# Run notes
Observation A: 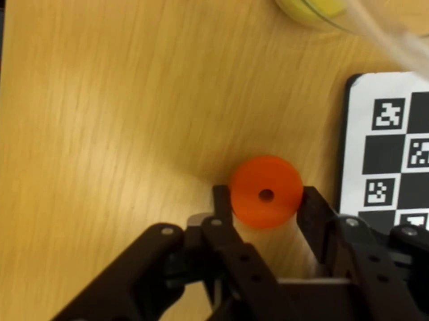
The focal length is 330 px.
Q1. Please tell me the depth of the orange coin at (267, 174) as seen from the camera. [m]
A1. The orange coin at (267, 174) sits about 0.15 m away.

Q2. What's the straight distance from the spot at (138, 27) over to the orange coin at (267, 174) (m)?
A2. I'd say 0.09 m.

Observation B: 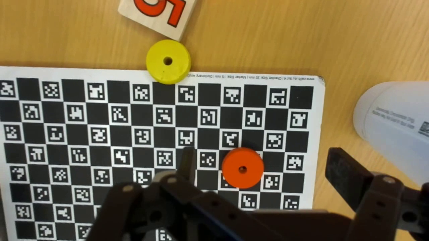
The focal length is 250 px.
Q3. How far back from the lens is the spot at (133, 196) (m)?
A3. I'd say 0.10 m.

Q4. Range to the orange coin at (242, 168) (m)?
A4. It's 0.23 m away.

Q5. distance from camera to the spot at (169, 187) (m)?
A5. It's about 0.11 m away.

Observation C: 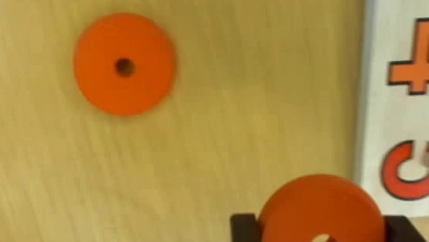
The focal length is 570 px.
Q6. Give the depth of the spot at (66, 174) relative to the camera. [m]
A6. Roughly 0.23 m.

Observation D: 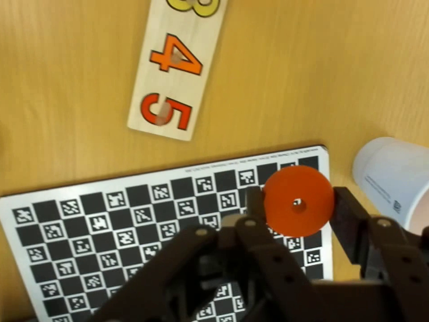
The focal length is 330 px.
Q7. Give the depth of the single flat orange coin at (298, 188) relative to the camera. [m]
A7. 0.16 m or so.

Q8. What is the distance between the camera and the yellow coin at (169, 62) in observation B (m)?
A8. That's 0.21 m.

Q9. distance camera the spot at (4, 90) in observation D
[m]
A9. It's roughly 0.27 m from the lens.

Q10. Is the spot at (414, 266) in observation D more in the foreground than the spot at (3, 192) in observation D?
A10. Yes.

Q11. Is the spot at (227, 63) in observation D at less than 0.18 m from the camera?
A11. No.

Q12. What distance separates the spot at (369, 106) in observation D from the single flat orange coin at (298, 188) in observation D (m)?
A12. Looks like 0.19 m.

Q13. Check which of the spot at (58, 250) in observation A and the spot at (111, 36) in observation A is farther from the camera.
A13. The spot at (58, 250) in observation A is farther.

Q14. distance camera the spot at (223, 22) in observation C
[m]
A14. 0.22 m.

